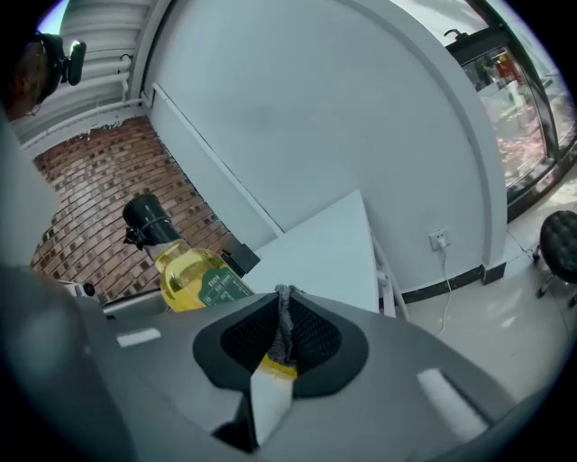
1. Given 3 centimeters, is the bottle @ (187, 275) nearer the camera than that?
no
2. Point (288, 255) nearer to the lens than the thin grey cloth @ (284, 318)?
no
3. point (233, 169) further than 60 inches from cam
no
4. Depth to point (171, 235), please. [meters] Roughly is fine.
It's 0.08 meters away.
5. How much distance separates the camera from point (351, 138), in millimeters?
The camera is 353 millimeters from point (351, 138).
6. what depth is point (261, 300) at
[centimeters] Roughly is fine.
It's roughly 9 centimeters from the lens.
